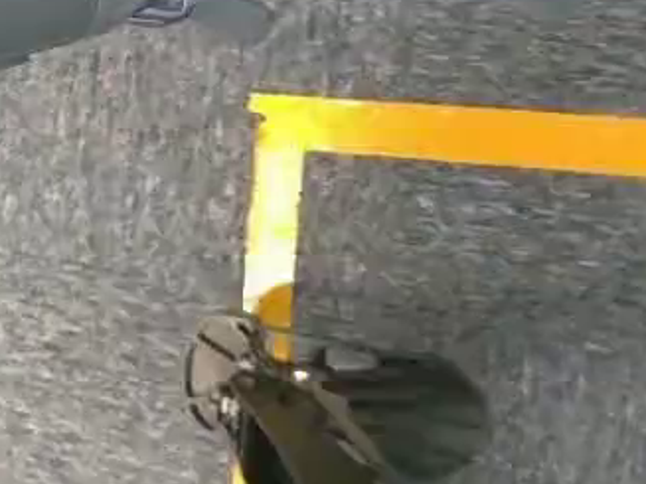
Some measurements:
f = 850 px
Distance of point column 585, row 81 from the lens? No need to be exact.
It's roughly 26 cm from the lens.

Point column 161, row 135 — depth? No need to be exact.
Approximately 30 cm.

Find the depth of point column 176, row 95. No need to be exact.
Somewhere near 30 cm.

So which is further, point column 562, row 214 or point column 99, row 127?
That's point column 99, row 127.

